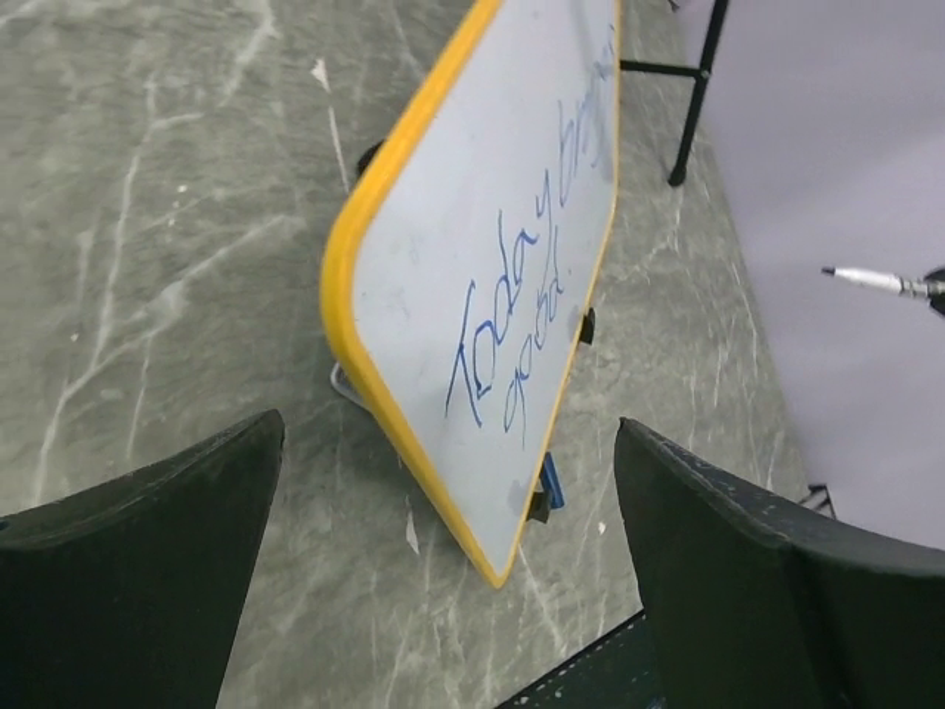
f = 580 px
### If you push the white marker at (923, 288) sideways from its right side, as seen from the camera, does it move toward the gripper or away from the gripper?
Toward the gripper.

### After a vertical cut through the gripper's center, which piece, left or right, should I keep to hold on to the white marker at (923, 288)?
Right.

